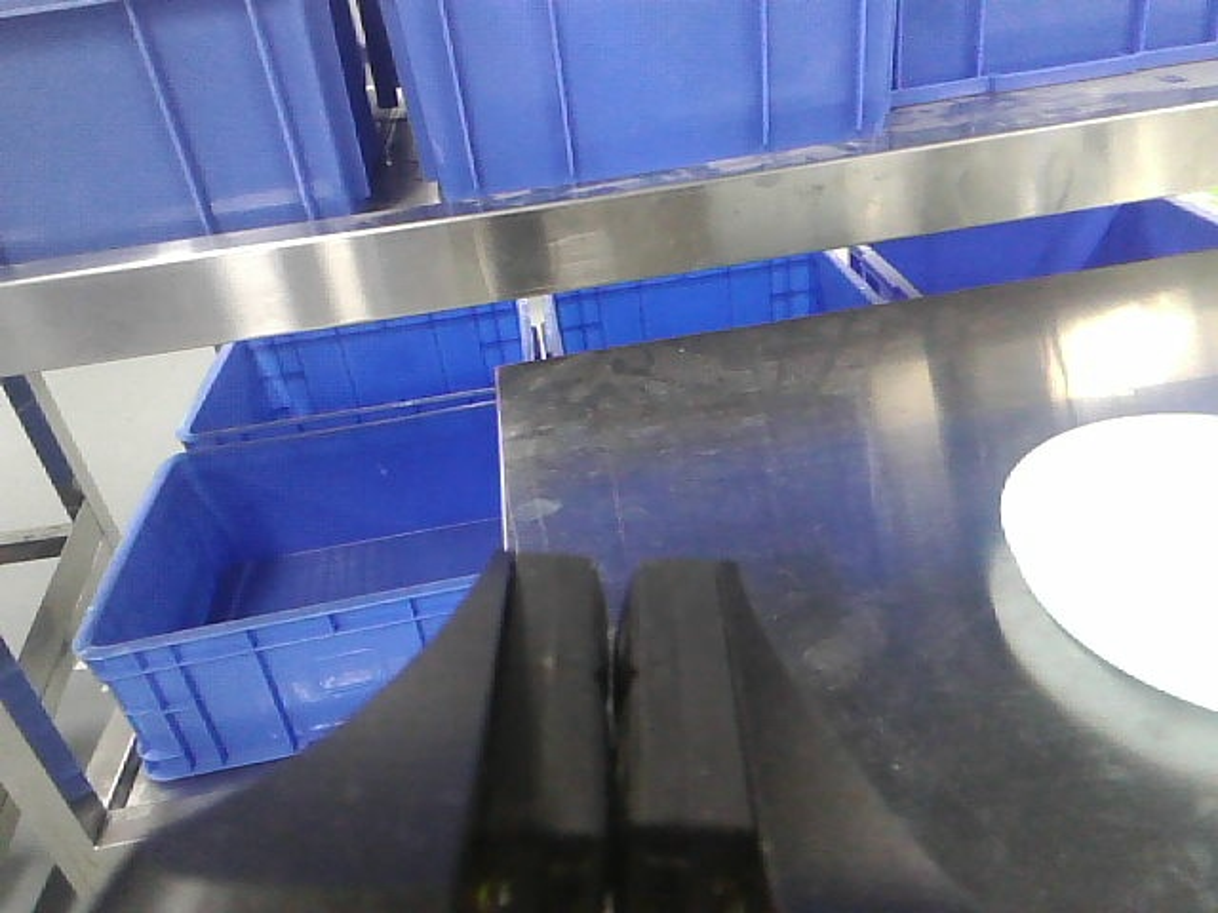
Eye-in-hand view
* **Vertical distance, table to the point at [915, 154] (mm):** 97
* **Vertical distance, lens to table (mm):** 286
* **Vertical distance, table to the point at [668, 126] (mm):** 120
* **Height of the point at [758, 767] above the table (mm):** 220
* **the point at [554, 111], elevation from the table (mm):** 140
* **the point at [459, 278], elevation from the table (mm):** 64
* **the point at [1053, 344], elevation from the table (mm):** 0
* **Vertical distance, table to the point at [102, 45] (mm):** 220
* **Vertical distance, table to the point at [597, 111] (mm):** 136
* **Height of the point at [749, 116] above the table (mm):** 118
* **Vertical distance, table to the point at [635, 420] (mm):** 0
